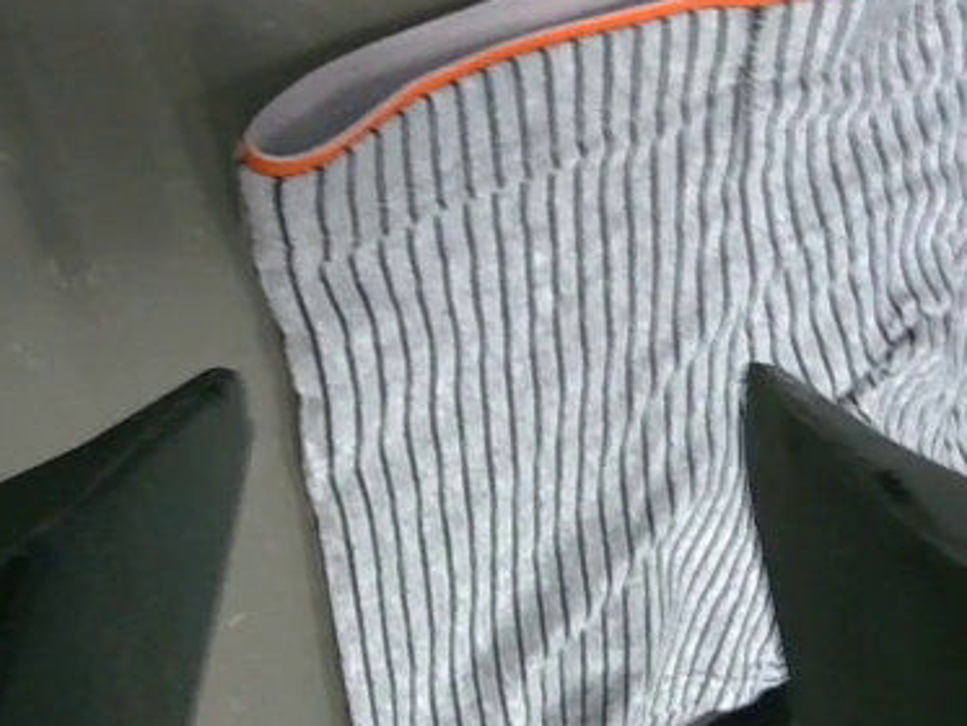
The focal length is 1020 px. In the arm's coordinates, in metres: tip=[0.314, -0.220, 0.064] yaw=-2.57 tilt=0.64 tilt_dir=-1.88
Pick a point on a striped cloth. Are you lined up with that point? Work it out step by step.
Striped cloth: pixel (944, 182)
Going straight down, the gripper lands at: (358, 259)
Error right in the image ≈ 0.168 m
Error up in the image ≈ -0.021 m, after correcting for the viewing angle (in raw pixels, the point is above the landing spot)
Image right, in the arm's axes = (cos(yaw), sin(yaw)) = (cos(-2.57), sin(-2.57)) = (-0.841, -0.541)
Image up, in the arm's axes = (-sin(yaw), cos(yaw)) = (0.541, -0.841)
Move = error right · image right + error up · image up = 0.168 · (-0.841, -0.541) + (-0.021) · (0.541, -0.841) = (-0.153, -0.073) m
Target = tip + move = (0.314, -0.220) + (-0.153, -0.073) = (0.161, -0.293) m
Length of the move = √((-0.153)² + (-0.073)²) = 0.170 m
Lined up (within 0.02 m)? 0.170 ≥ 0.02, so no
